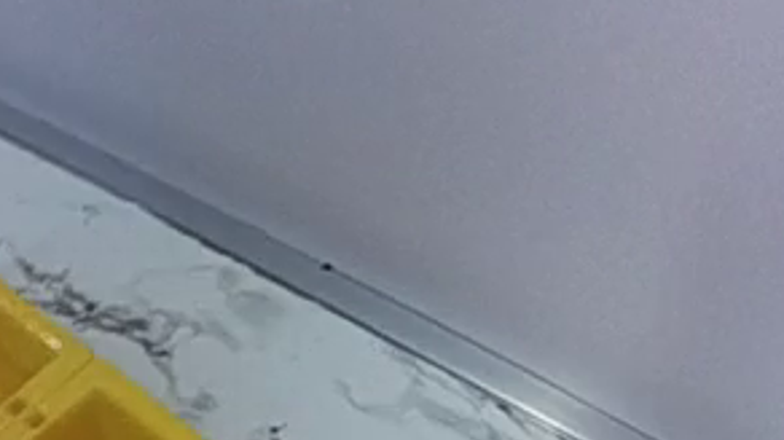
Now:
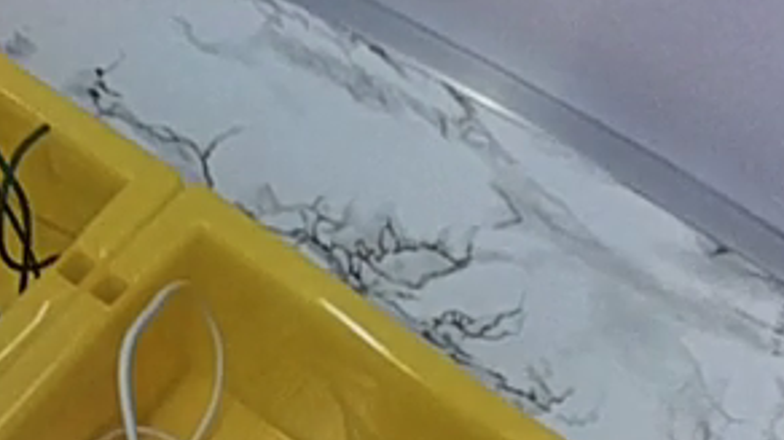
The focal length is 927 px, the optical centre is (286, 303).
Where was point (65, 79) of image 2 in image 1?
[246, 435]
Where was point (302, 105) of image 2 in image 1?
out of view
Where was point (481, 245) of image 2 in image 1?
out of view
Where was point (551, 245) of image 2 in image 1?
out of view
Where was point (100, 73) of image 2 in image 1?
[275, 431]
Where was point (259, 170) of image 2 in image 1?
out of view
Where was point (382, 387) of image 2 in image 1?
out of view
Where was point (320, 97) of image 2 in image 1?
out of view
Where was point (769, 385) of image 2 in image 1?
out of view
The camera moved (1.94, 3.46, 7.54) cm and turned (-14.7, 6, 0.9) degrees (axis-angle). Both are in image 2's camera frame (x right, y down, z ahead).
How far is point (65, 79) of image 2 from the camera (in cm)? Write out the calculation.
Match in image 1: (246, 435)
Lens distortion: too large to triangulate
Depth ≈ 32.0 cm
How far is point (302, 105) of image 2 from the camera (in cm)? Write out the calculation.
Match in image 1: out of view, so can't triangulate
Depth ≈ 32.6 cm
